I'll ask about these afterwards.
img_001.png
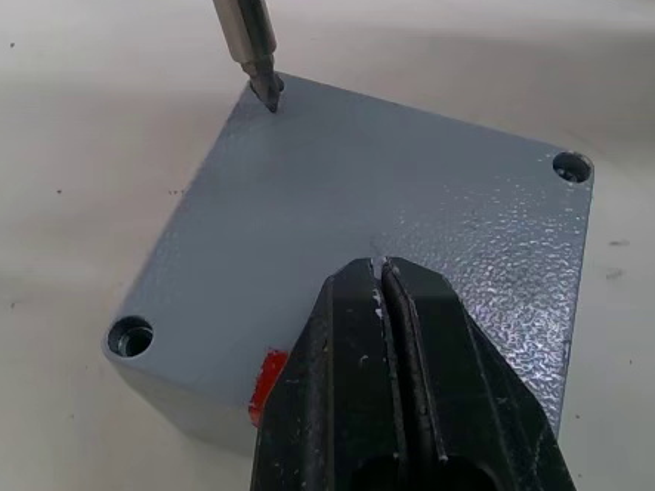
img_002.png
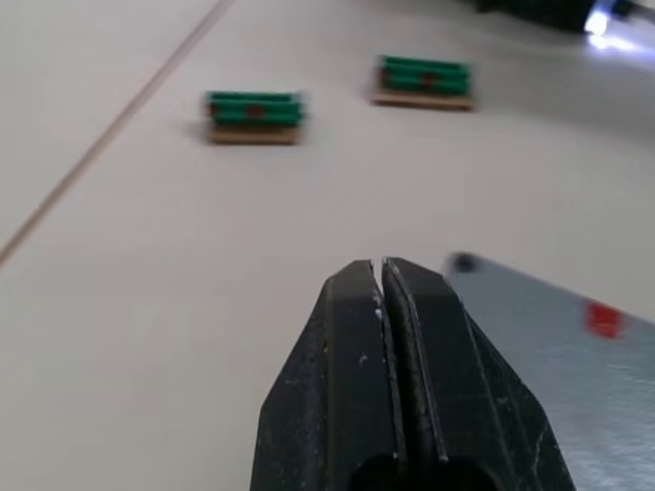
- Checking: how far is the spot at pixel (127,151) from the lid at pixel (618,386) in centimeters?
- around 22.2 cm
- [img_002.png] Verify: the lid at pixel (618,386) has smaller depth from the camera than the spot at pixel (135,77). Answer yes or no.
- yes
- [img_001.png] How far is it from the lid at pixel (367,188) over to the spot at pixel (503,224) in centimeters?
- around 2.7 cm
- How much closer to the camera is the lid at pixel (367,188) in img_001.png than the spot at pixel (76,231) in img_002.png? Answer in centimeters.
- 12.7 cm
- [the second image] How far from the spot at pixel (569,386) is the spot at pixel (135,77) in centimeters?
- around 25.9 cm
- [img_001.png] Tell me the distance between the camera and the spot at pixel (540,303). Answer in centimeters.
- around 10.2 cm
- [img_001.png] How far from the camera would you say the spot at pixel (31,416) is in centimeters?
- around 14.0 cm
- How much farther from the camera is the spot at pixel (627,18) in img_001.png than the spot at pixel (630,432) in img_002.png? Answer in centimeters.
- 8.6 cm
